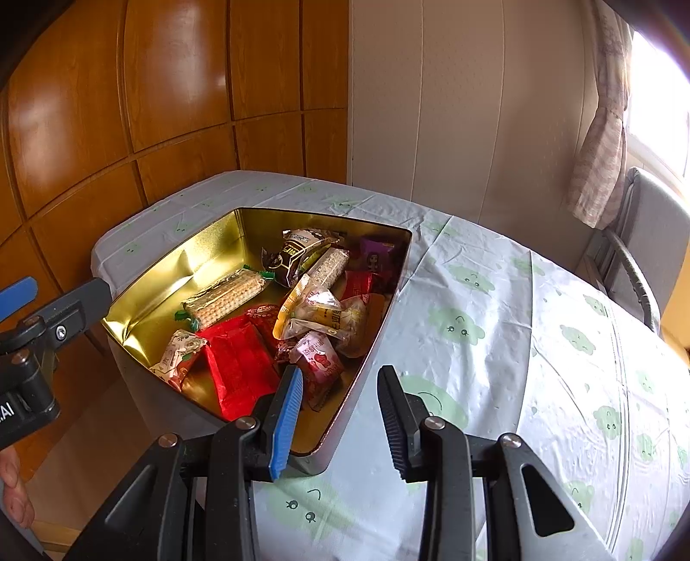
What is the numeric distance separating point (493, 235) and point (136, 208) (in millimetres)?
924

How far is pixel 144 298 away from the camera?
262 millimetres

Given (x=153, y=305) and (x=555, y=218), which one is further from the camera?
(x=555, y=218)

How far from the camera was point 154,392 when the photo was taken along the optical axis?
200 mm

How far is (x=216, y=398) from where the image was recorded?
20.1 centimetres

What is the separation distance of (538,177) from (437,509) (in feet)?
4.44

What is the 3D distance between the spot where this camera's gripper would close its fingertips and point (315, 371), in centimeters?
6.6

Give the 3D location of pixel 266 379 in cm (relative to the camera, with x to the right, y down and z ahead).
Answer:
(-5.8, 6.2, 19.8)

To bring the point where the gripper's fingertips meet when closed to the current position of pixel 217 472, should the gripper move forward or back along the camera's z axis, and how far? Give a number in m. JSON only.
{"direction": "back", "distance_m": 0.075}

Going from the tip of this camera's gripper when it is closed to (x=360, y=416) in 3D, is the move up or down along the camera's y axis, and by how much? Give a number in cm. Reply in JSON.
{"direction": "down", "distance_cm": 5.2}

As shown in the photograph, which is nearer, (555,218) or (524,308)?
(524,308)

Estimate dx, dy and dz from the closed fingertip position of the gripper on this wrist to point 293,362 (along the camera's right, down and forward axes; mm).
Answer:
(-36, 9, 67)

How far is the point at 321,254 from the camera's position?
319 mm

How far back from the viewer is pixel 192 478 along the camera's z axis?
0.198ft

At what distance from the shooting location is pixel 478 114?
860 millimetres

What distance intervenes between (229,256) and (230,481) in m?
0.36

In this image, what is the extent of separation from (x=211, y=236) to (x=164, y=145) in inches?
22.23

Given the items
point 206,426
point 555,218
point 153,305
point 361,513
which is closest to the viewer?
point 361,513

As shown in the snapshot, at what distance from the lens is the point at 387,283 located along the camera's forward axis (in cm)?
29.0

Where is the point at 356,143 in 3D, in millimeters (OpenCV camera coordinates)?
(100, -899, 1321)

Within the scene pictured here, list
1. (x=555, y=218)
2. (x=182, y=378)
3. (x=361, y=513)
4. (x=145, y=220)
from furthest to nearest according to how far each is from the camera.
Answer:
(x=555, y=218) → (x=145, y=220) → (x=182, y=378) → (x=361, y=513)

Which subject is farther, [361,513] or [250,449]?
[361,513]

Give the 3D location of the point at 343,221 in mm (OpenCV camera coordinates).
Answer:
(5, -104, 332)

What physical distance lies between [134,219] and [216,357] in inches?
23.27

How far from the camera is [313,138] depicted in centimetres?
110.6

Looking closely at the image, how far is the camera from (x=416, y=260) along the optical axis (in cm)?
34.3

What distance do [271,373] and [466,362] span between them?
0.575 ft
